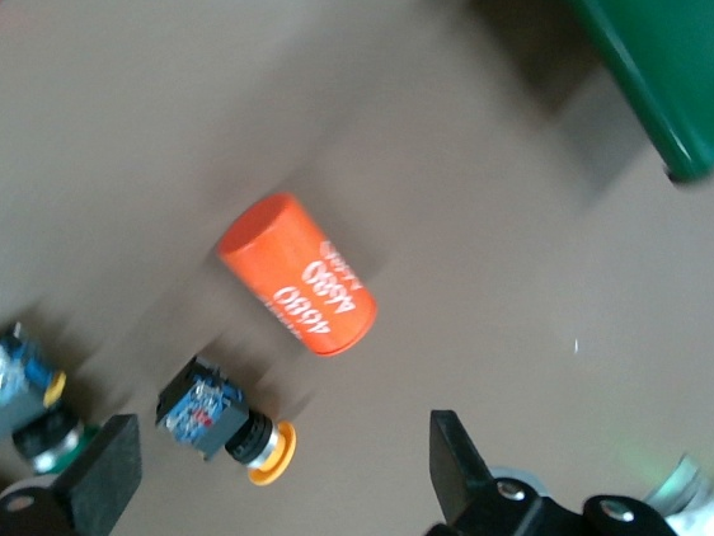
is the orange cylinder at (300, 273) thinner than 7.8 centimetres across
Yes

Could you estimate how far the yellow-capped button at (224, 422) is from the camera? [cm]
26.8 centimetres

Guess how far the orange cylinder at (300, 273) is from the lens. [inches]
9.4 inches

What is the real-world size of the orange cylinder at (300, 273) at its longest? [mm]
90 millimetres

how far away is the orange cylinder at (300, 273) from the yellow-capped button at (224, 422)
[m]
0.099 metres

